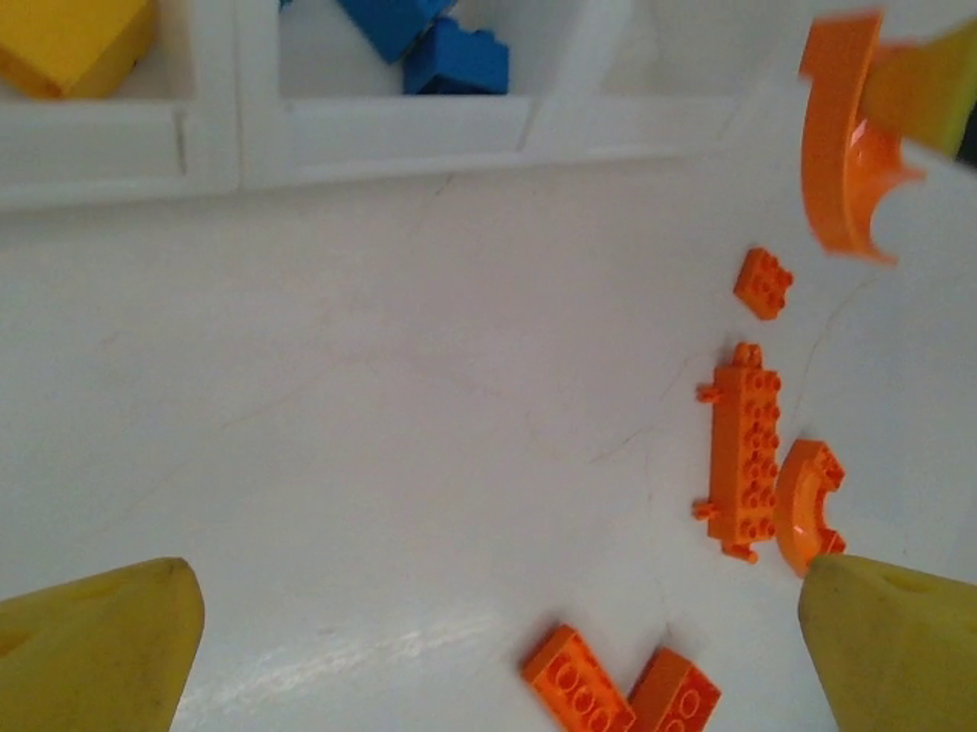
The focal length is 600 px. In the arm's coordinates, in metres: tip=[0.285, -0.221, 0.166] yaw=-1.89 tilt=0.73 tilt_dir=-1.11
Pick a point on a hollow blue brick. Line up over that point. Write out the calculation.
Hollow blue brick: pixel (452, 61)
Where the gripper would land: (281, 477)
Gap right in the picture ≈ 0.051 m
Gap up in the picture ≈ 0.152 m
Picture right, in the arm's axes = (cos(yaw), sin(yaw)) = (cos(-1.89), sin(-1.89)) = (-0.314, -0.949)
Picture up, in the arm's axes = (-sin(yaw), cos(yaw)) = (0.949, -0.314)
Move = gap right × picture right + gap up × picture up = 0.051 × (-0.314, -0.949) + 0.152 × (0.949, -0.314) = (0.128, -0.096) m
New position = tip + move = (0.285, -0.221) + (0.128, -0.096) = (0.413, -0.317) m
Length of the move = √(0.128² + (-0.096)²) = 0.160 m
Already lined up (within 0.02 m)? 0.160 ≥ 0.02, so no
